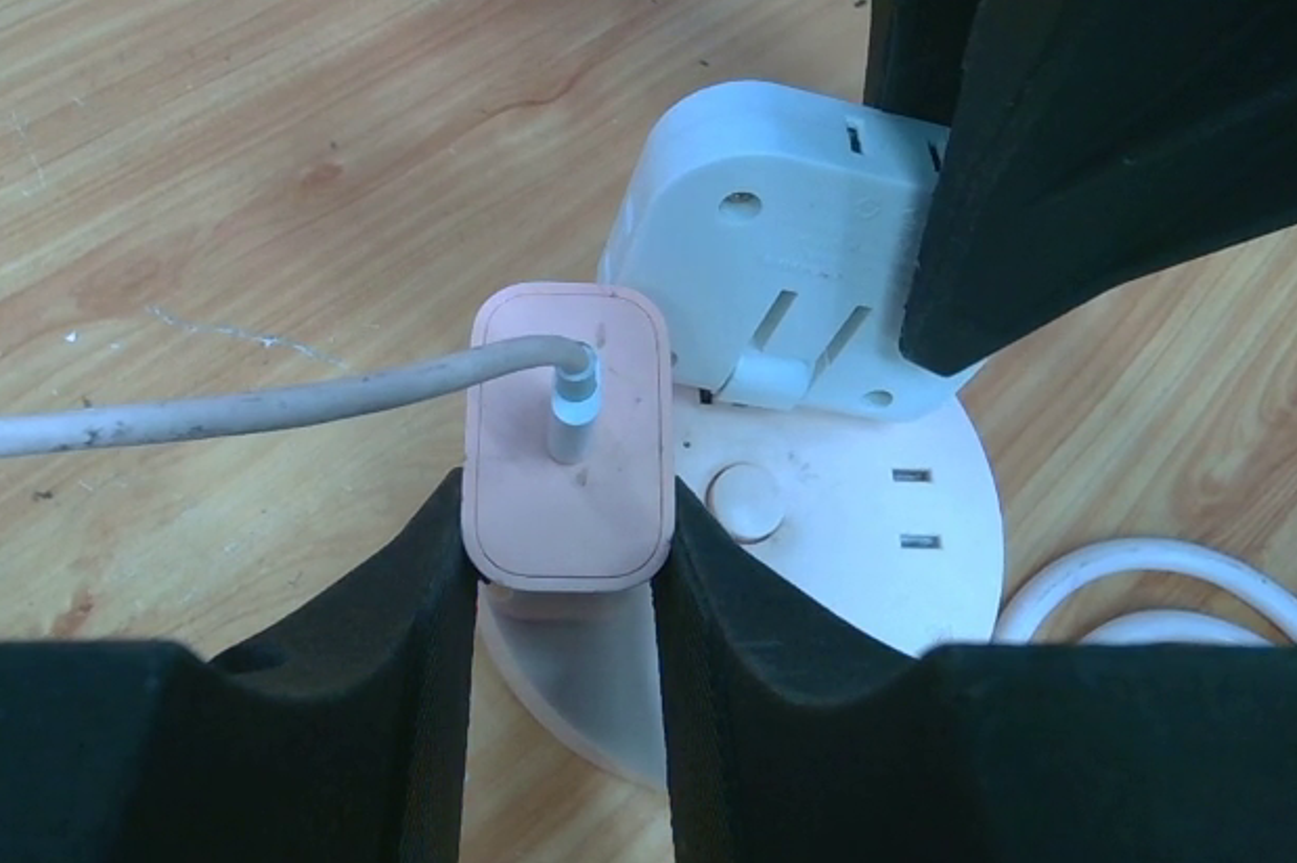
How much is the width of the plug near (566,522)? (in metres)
Best guess: 0.027 metres.
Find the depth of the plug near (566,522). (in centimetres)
Roughly 11.4 centimetres from the viewpoint.
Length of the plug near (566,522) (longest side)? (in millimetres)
Around 42 millimetres long.
